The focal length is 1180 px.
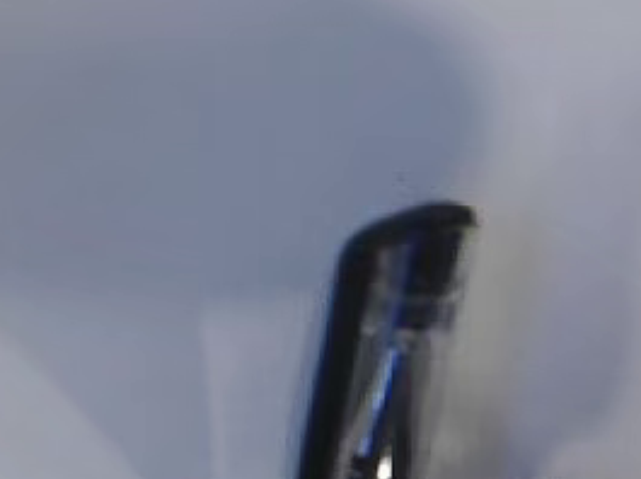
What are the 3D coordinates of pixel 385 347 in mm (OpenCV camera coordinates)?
(6, 10, 110)

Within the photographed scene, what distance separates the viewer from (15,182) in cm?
12.9

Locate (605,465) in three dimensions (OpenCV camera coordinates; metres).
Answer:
(0.030, 0.023, 0.122)

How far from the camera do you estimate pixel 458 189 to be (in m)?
0.12

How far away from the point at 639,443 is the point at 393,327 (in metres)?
0.03

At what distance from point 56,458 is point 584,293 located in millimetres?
63

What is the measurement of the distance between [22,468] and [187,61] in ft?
0.17

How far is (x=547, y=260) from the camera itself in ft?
0.39

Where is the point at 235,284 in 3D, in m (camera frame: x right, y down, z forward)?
(-0.009, 0.005, 0.126)

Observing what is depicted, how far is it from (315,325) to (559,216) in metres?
0.03

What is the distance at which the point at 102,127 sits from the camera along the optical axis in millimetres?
125

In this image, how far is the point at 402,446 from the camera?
111 millimetres

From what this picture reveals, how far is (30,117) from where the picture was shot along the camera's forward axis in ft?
0.42

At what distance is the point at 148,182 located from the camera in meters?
0.13

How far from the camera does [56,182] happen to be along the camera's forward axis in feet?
0.42

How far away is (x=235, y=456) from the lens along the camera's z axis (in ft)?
0.43
